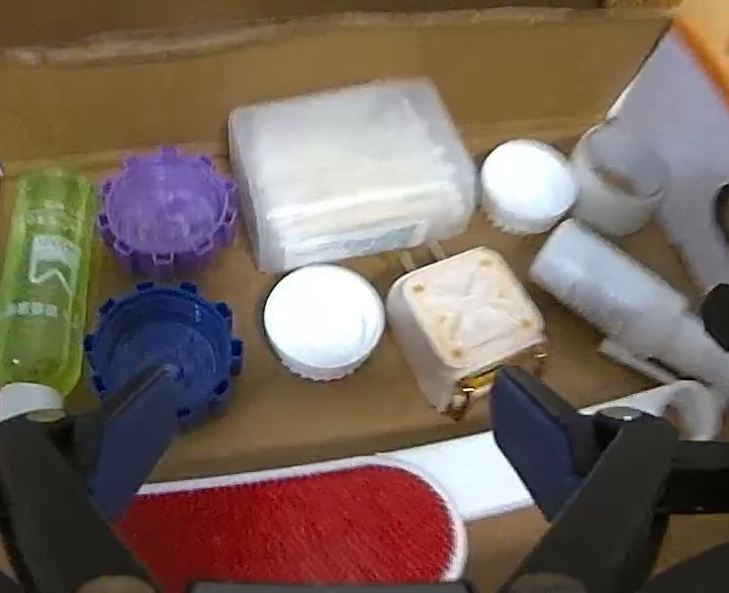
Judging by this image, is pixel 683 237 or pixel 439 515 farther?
pixel 683 237

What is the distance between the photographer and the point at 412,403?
26.4 cm

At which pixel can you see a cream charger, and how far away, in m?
[468, 321], 0.247 m

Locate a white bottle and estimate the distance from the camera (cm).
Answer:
(621,296), 26.9 cm

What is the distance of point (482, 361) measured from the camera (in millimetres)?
239

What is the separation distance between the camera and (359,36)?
27.2 cm

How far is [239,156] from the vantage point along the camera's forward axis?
26.6 centimetres

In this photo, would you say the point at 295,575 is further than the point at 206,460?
No

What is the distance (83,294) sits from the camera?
248 millimetres

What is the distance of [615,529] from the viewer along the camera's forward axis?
76mm

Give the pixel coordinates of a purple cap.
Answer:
(166,209)

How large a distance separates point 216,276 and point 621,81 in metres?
0.21

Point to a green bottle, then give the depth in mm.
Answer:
[40, 291], 235 mm

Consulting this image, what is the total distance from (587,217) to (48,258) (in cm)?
21.9

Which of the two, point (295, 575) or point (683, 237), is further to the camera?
point (683, 237)

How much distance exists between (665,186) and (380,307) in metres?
0.15

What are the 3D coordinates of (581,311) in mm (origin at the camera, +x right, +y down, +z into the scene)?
(84, 7, 280)

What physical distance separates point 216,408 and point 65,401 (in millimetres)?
53

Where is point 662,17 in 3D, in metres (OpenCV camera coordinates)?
(0.136, -0.122, 0.296)

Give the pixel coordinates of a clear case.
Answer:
(354, 167)

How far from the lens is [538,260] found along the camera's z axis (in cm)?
28.0

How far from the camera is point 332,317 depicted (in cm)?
26.1

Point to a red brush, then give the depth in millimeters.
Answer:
[300, 524], 208 millimeters
